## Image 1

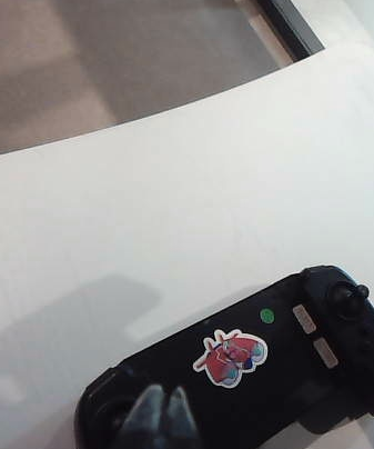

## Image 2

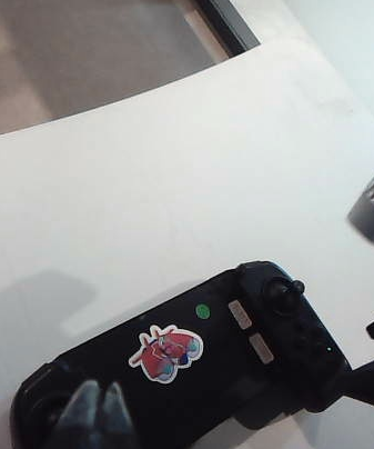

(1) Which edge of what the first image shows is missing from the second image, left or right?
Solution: left
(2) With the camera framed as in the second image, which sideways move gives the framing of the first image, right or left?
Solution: left
